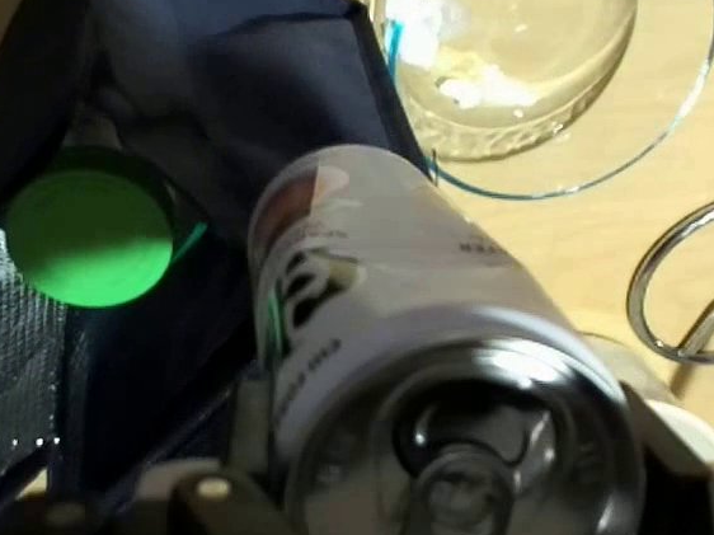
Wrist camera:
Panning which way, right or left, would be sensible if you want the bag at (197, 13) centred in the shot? left
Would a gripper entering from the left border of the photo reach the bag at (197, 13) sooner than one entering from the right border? yes
